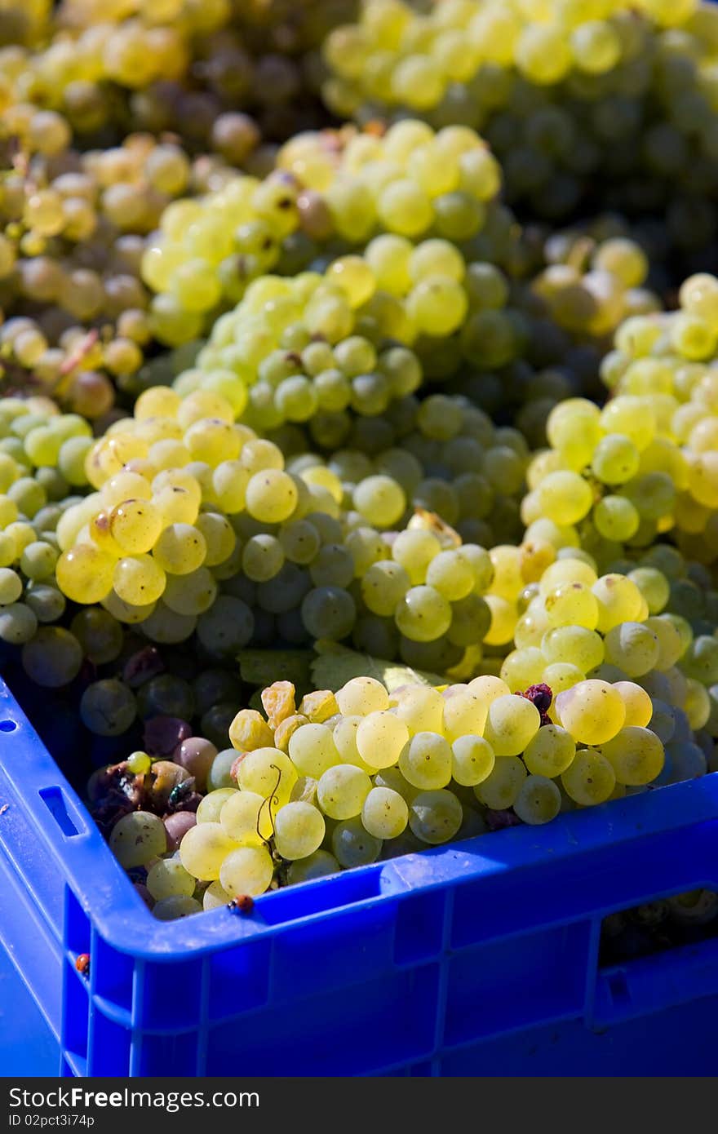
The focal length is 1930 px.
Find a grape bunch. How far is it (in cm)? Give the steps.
Position in the image: (383, 781)
Edge pixels: (110, 843), (645, 717)
Size in pixels = √((645 − 110)² + (843 − 717)²) = 550 px
Real size ≈ 13.4 cm
Distance = focal length × real size ÷ size in pixels = 1930 × 13.4 ÷ 550 = 47.0 cm
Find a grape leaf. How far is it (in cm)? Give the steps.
Position in the image: (362, 666)
Edge pixels: (312, 662), (445, 680)
Size in pixels = √((445 − 312)² + (680 − 662)²) = 134 px
Real size ≈ 3.7 cm
Distance = focal length × real size ÷ size in pixels = 1930 × 3.7 ÷ 134 = 53.3 cm
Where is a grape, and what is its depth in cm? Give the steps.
Position in the image: (591, 711)
Edge pixels: (556, 703), (624, 719)
Size in pixels = √((624 − 556)² + (719 − 703)²) = 70 px
Real size ≈ 1.7 cm
Distance = focal length × real size ÷ size in pixels = 1930 × 1.7 ÷ 70 = 46.9 cm
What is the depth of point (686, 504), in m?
0.60
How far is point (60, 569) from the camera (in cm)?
51.9
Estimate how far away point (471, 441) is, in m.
0.63
